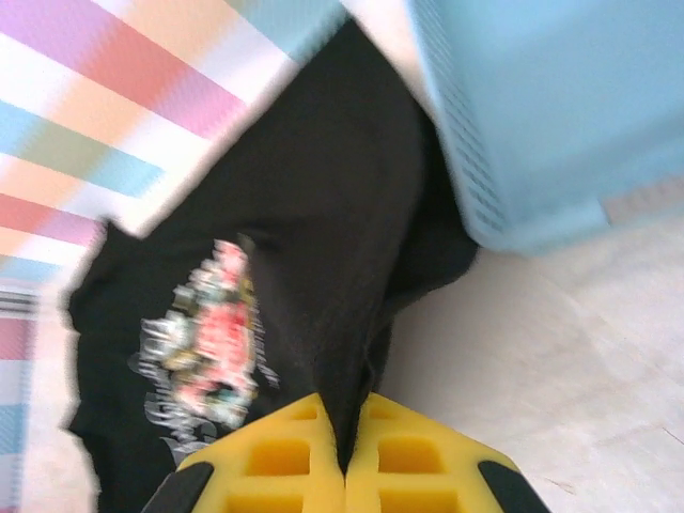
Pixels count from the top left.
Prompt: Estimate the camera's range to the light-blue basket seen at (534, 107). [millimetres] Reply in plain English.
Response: Seen from the camera, the light-blue basket seen at (534, 107) lies at a depth of 317 millimetres.

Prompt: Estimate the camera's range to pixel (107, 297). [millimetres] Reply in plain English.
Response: Seen from the camera, pixel (107, 297) lies at a depth of 617 millimetres.

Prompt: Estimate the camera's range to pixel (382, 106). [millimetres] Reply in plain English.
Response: Seen from the camera, pixel (382, 106) lies at a depth of 364 millimetres.

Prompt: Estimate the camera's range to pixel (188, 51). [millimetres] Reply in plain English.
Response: Seen from the camera, pixel (188, 51) lies at a depth of 473 millimetres.

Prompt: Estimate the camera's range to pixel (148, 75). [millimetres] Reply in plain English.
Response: Seen from the camera, pixel (148, 75) lies at a depth of 488 millimetres.

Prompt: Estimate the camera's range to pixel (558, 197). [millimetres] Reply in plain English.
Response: Seen from the camera, pixel (558, 197) lies at a depth of 294 millimetres.

